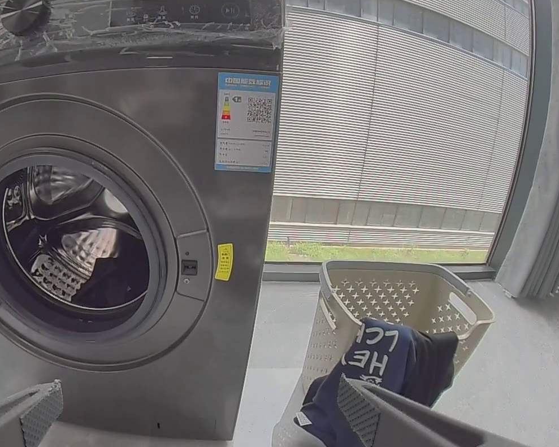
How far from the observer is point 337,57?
1073 millimetres

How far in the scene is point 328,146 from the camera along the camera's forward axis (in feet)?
3.89

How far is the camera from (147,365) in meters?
0.42

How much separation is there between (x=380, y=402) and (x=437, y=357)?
1.829 ft

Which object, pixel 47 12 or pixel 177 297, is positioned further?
pixel 177 297

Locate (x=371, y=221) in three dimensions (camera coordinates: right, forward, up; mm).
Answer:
(416, 1356, 12)

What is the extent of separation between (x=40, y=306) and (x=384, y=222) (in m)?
1.34

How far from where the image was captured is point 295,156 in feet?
3.84

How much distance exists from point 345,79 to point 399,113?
279mm

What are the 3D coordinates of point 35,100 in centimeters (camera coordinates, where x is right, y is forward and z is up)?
(-27.7, 25.4, 15.5)

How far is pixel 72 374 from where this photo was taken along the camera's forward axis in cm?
40.6

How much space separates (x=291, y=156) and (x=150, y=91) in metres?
0.91

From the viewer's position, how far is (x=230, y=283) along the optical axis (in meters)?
0.39

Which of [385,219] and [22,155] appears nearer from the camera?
[22,155]

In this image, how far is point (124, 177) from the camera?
0.32m

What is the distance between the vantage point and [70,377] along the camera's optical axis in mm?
408

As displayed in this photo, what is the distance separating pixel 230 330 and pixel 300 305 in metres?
0.73

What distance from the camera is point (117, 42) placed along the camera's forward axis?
0.25 m

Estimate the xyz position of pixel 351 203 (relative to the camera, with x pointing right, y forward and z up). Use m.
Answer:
(0.314, 1.302, 0.086)

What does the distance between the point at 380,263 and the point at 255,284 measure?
0.46 metres

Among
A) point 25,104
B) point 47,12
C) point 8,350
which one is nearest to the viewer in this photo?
point 47,12

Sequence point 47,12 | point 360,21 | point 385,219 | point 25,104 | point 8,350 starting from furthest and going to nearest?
point 385,219 → point 360,21 → point 8,350 → point 25,104 → point 47,12
